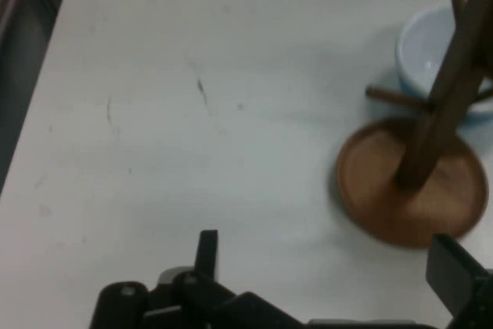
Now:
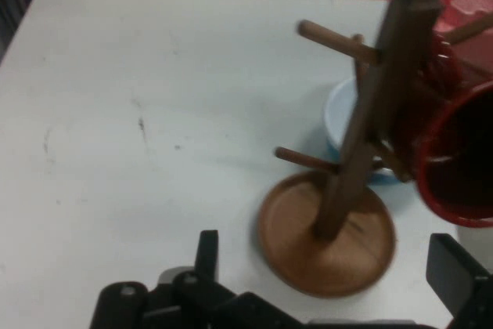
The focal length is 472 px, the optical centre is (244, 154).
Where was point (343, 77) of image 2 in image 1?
[408, 17]
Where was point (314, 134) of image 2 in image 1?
[384, 78]
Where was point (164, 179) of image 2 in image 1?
[231, 140]
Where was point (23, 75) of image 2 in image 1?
[76, 47]
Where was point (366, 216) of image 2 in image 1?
[452, 161]
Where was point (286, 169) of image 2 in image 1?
[358, 120]
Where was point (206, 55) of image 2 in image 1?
[258, 9]
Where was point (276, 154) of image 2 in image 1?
[367, 93]
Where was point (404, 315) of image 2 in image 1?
out of view
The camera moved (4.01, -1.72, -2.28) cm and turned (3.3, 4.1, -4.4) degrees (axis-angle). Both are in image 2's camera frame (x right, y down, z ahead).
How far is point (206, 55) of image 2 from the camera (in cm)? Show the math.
Same point in image 1: (258, 9)
Lens distortion: small
With the camera's turn undone = (258, 9) rotated by (-3.3, -4.1, 4.4) degrees = (234, 38)
Shift in x = 234 - 206 = 28 px
Pixels from centre = 234 - 244 = -10 px
Depth = (focal length * move right - pixels from centre * move ahead) / shift = (472 * 4.01 - (-10) * (-2.28)) / 28 = (1892.72 - 22.8) / 28 = 1869.92 / 28 = 66.8 cm
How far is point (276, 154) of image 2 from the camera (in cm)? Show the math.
Same point in image 1: (367, 93)
Lens distortion: small
With the camera's turn undone = (367, 93) rotated by (-3.3, -4.1, 4.4) degrees = (334, 129)
Shift in x = 334 - 276 = 58 px
Pixels from centre = 334 - 244 = 90 px
Depth = (focal length * move right - pixels from centre * move ahead) / shift = (472 * 4.01 - 90 * (-2.28)) / 58 = (1892.72 - (-205.2)) / 58 = 2097.92 / 58 = 36.2 cm
